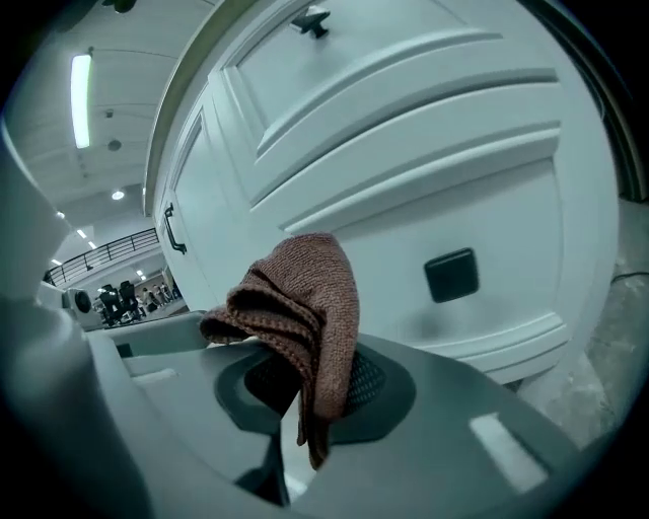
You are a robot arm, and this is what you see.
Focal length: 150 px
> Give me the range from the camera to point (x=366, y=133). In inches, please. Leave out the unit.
3
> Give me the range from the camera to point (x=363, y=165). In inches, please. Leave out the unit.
3
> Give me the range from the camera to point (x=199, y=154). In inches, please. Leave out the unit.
7
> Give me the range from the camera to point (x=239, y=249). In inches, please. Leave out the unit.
7
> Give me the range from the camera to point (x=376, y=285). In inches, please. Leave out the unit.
4
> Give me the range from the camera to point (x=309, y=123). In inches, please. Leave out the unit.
3
